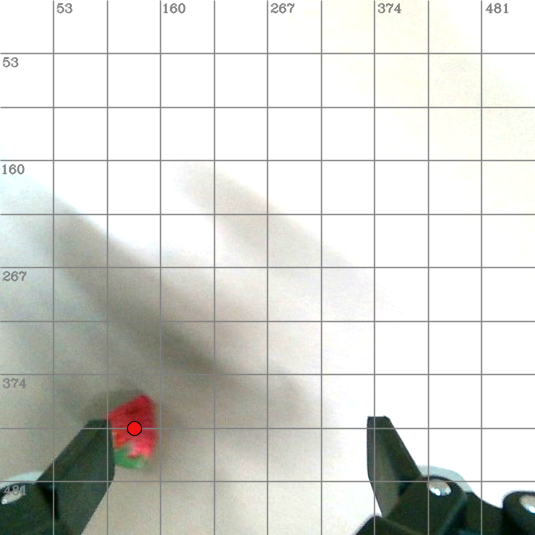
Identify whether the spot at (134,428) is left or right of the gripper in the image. left
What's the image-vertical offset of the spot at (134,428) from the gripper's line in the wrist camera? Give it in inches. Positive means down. 1.3
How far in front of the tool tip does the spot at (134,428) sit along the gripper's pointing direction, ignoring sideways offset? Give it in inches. 2.4
